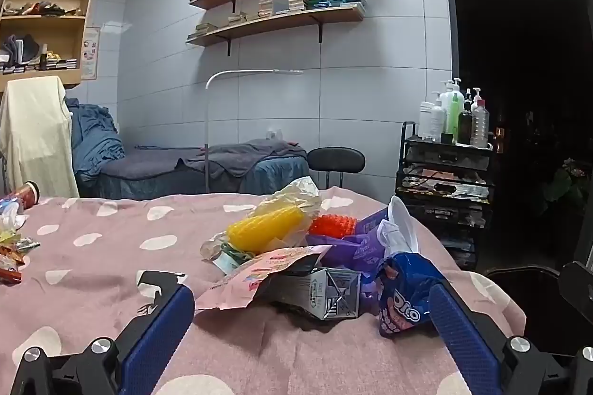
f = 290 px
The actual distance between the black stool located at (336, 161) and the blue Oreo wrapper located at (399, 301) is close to 1.367m.
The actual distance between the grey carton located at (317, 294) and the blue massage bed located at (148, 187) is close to 1.340m.
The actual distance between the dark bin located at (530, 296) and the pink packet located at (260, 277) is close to 0.525m.
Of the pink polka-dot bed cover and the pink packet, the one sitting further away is the pink packet.
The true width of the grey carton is 0.042m.
